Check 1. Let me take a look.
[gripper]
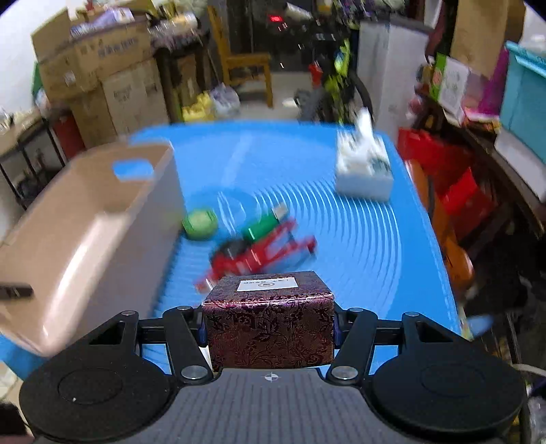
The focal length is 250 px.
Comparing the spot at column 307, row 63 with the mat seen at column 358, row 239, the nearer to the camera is the mat seen at column 358, row 239.
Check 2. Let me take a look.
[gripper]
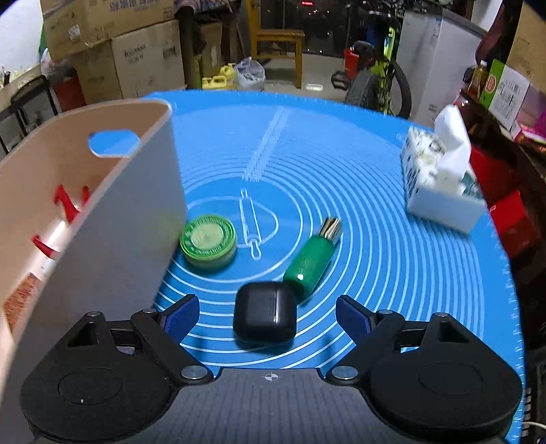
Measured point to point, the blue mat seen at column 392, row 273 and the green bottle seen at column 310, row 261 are 3.3 in apart.
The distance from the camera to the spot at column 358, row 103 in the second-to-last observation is 52.8 in.
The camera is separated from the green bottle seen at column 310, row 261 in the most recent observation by 7.6 in.
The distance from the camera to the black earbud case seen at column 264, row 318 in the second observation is 6.3 in.
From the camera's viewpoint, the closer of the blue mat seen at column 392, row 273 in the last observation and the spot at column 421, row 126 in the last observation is the blue mat seen at column 392, row 273 in the last observation.
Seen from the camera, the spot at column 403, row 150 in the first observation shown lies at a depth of 37.1 in.
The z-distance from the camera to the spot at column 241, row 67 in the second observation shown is 55.9 in.
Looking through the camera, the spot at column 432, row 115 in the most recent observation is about 40.7 in away.
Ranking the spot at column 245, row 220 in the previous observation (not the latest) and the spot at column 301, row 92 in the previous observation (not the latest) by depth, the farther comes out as the spot at column 301, row 92 in the previous observation (not the latest).
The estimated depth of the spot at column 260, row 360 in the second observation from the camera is 6.6 in.
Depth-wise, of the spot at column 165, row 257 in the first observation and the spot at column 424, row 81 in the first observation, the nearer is the spot at column 165, row 257 in the first observation.
